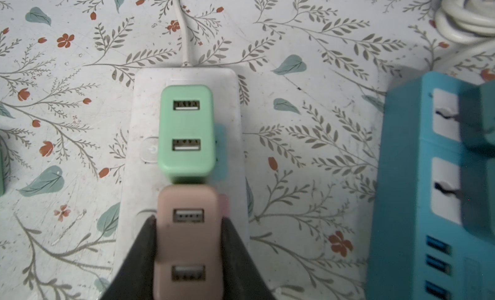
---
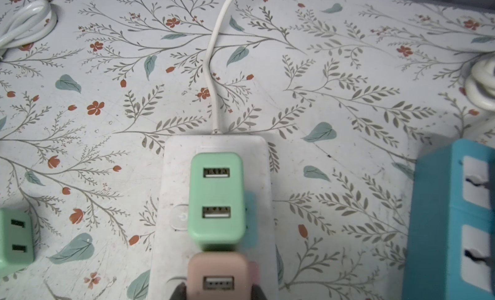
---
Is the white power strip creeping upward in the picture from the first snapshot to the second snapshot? no
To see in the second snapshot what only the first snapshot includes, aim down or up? down
